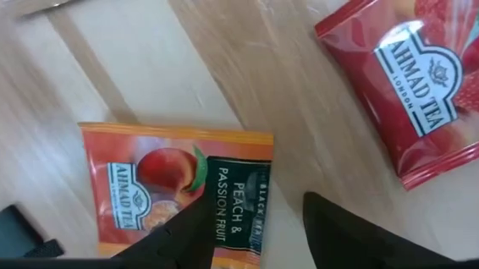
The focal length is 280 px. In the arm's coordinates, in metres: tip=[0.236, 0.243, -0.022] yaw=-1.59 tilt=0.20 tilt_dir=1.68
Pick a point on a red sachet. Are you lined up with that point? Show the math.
Red sachet: at (420, 76)
Going straight down, the gripper lands at: (259, 200)
Offset right in the image: about 0.042 m
Offset up in the image: about 0.050 m
Image right, in the arm's axes = (cos(yaw), sin(yaw)) = (cos(-1.59), sin(-1.59)) = (-0.019, -1.000)
Image up, in the arm's axes = (-sin(yaw), cos(yaw)) = (1.000, -0.019)
Move = offset right * image right + offset up * image up = 0.042 * (-0.019, -1.000) + 0.050 * (1.000, -0.019) = (0.049, -0.043) m
Target = tip + move = (0.236, 0.243) + (0.049, -0.043) = (0.285, 0.200) m
Distance to move = sqrt(0.049^2 + (-0.043)^2) = 0.065 m
Lined up (within 0.02 m)? 0.065 >= 0.02, so no
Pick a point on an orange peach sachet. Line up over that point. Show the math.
Orange peach sachet: at (173, 194)
Going straight down, the gripper lands at: (259, 200)
Offset right in the image: about -0.031 m
Offset up in the image: about 0.006 m
Image right, in the arm's axes = (cos(yaw), sin(yaw)) = (cos(-1.59), sin(-1.59)) = (-0.019, -1.000)
Image up, in the arm's axes = (-sin(yaw), cos(yaw)) = (1.000, -0.019)
Move = offset right * image right + offset up * image up = -0.031 * (-0.019, -1.000) + 0.006 * (1.000, -0.019) = (0.007, 0.031) m
Target = tip + move = (0.236, 0.243) + (0.007, 0.031) = (0.243, 0.274) m
Distance to move = sqrt(0.007^2 + 0.031^2) = 0.032 m
Lined up before moving (within 0.02 m)? 0.032 >= 0.02, so no
